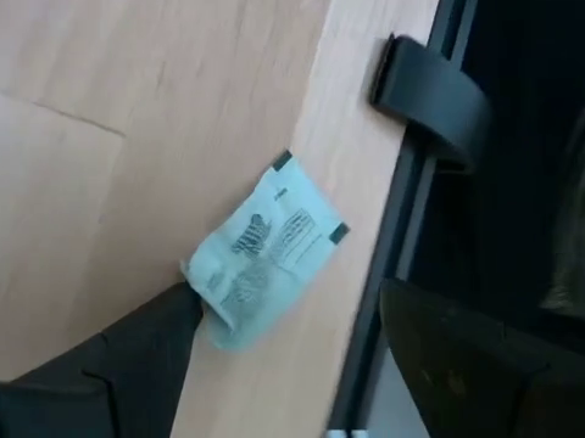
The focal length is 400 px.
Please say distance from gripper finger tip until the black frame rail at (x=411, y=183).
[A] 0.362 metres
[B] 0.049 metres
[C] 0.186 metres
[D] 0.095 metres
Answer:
[B] 0.049 metres
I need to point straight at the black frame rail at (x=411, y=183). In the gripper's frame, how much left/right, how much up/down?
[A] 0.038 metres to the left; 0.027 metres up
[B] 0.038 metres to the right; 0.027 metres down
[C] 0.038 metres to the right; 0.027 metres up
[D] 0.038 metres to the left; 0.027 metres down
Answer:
[C] 0.038 metres to the right; 0.027 metres up
